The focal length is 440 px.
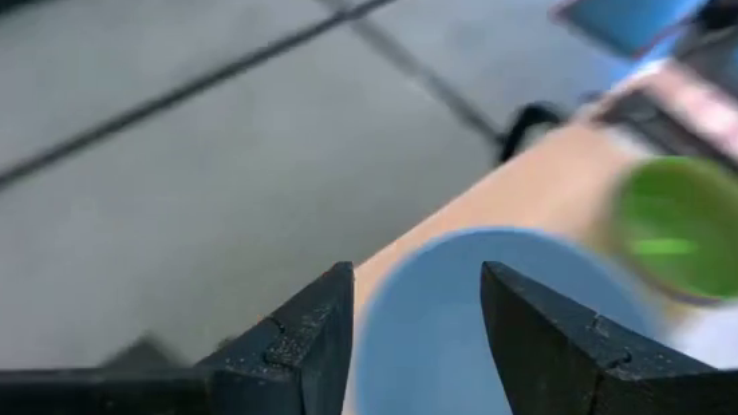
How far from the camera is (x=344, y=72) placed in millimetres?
1851

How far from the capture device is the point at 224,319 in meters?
1.296

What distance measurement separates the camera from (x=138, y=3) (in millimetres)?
2030

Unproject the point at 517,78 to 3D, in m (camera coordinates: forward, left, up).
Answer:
(1.883, -0.653, 0.567)

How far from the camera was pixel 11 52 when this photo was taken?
1.827 m

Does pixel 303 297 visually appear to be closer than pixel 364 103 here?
Yes

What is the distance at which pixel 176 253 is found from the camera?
1398 millimetres

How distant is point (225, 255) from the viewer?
1401 mm

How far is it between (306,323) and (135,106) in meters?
1.914

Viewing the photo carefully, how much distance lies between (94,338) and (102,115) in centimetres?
87.4

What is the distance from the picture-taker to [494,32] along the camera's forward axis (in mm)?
2039

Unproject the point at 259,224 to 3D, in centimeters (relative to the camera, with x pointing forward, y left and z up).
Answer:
(146.3, 36.7, -5.6)

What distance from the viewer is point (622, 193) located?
0.326 m

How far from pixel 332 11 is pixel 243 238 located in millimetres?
1240

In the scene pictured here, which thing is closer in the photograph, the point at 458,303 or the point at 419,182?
the point at 458,303

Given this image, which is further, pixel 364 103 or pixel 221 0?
pixel 221 0

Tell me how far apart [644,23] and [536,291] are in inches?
103.36

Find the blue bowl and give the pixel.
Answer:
[476, 323]
